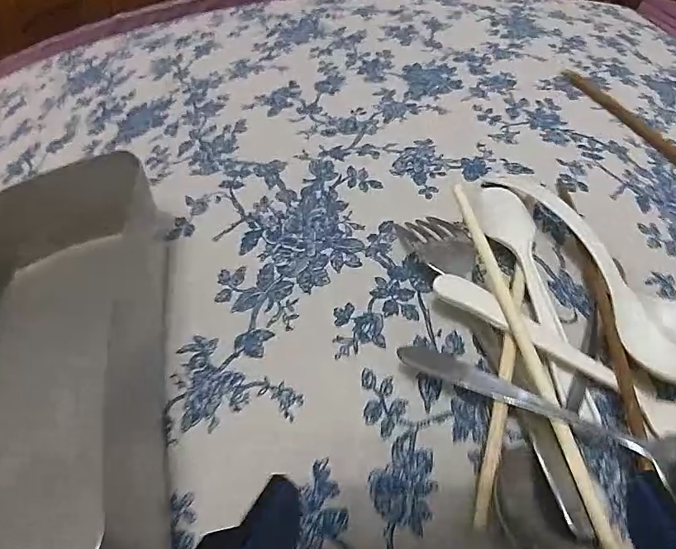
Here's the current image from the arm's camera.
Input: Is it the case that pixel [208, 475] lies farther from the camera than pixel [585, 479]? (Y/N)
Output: Y
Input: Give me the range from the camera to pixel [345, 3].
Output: 54.0 cm
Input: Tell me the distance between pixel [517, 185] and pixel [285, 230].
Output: 12.8 cm
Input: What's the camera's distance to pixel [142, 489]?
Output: 15.3 cm
